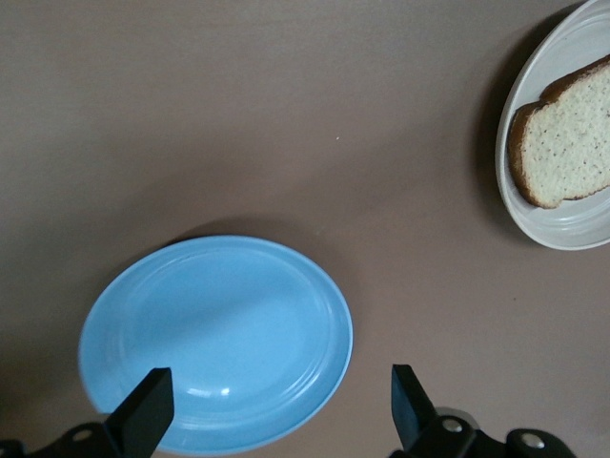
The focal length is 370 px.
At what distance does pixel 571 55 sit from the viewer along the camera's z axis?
27.3 cm

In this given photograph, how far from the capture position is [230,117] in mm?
244

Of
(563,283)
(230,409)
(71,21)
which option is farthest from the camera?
(563,283)

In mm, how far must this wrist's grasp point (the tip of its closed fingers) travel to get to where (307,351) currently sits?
153

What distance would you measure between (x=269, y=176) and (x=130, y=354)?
17.0 cm

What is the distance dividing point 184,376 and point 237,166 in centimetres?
17.5

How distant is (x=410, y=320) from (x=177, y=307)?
0.664 ft

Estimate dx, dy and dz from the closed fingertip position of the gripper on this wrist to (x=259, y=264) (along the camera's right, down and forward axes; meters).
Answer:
(-0.025, -0.039, 0.108)

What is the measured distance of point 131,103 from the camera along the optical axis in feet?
0.749

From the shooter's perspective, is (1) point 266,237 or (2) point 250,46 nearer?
(2) point 250,46

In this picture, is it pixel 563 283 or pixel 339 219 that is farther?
pixel 563 283

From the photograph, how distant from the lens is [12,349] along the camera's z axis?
0.267 m

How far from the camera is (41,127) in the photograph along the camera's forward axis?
0.729 feet

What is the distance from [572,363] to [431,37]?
1.264ft

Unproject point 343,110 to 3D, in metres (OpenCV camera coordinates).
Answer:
(0.025, -0.086, 0.259)

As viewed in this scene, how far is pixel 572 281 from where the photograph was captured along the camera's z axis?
1.201 ft

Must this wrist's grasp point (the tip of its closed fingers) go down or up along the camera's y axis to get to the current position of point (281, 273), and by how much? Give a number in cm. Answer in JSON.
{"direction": "up", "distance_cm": 3.2}

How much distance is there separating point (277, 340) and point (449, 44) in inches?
10.14

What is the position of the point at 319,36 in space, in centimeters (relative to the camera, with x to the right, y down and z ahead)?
(0.8, -12.7, 23.9)

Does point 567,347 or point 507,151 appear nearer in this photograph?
point 507,151

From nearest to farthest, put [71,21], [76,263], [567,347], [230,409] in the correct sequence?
[71,21]
[76,263]
[230,409]
[567,347]

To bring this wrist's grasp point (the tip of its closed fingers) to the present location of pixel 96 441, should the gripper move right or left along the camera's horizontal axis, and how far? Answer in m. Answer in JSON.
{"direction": "left", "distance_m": 0.047}

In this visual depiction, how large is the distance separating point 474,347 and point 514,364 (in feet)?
0.204

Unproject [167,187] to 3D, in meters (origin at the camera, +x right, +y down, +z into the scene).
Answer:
(-0.096, -0.031, 0.250)

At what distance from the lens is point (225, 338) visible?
0.965 ft

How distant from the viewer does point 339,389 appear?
34.9cm

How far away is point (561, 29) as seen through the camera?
246mm
